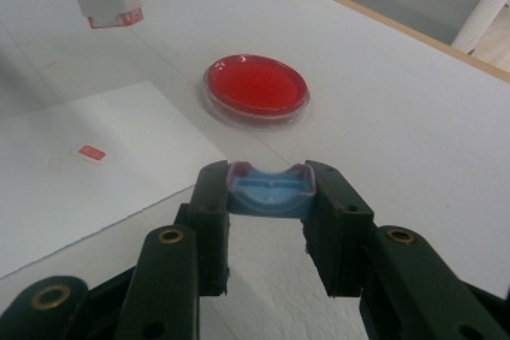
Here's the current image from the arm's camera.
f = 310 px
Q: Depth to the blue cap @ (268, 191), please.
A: About 8.0 centimetres.
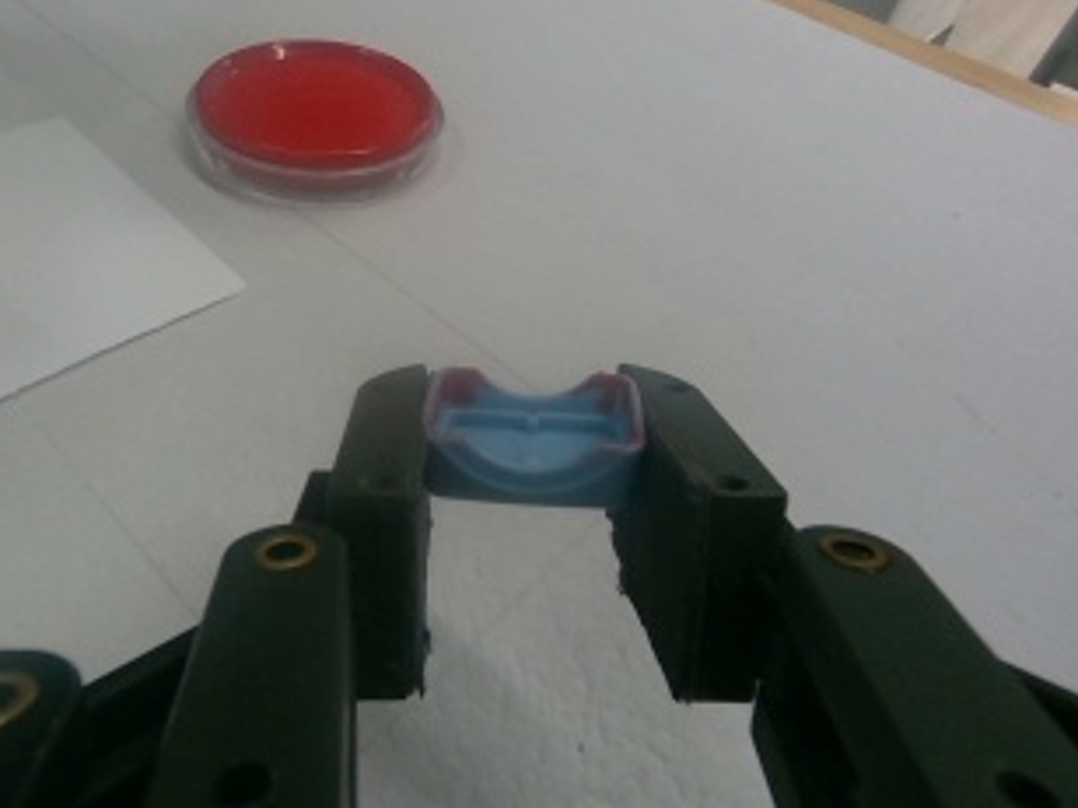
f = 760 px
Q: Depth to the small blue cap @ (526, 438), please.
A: About 8.0 centimetres.
